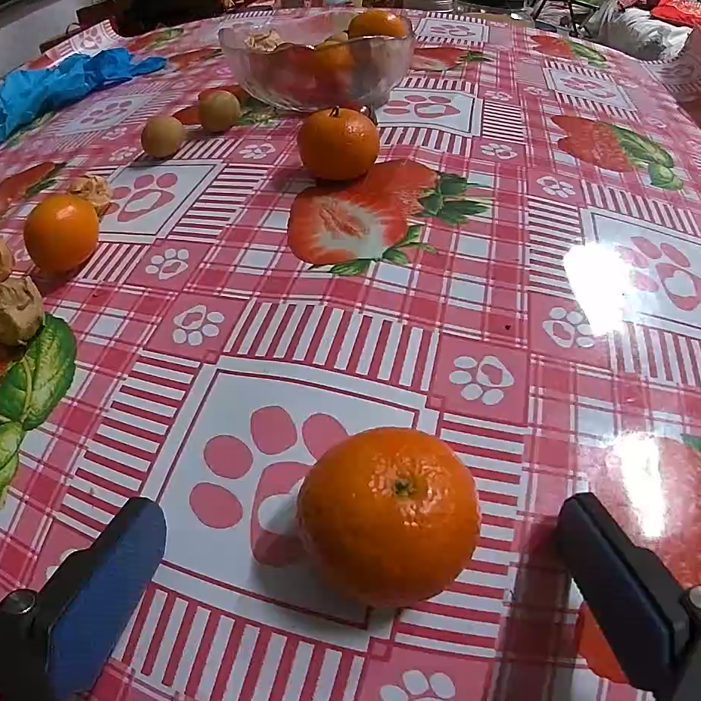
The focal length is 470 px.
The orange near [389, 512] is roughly 36 millimeters across.
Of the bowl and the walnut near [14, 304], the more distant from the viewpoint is the bowl.
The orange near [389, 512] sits 83 millimeters from the camera.
